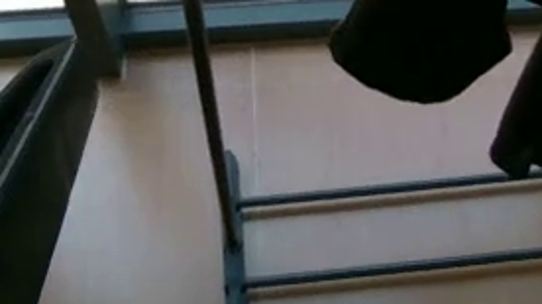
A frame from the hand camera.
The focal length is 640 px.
Q: What's the distance to the spot at pixel (67,279) from the camera position?
A: About 1.24 m
Q: What's the distance to the spot at pixel (236,295) from the camera position?
A: About 1.19 m
Q: What's the distance to the spot at pixel (425,279) from the camera position?
A: About 1.19 m
Q: What's the distance to the spot at pixel (108,57) from the camera position?
A: About 1.53 m
Q: What's the distance to the spot at pixel (271,187) from the camera position?
A: About 1.32 m
Q: What's the distance to the spot at pixel (515,204) from the camera position?
A: About 1.26 m
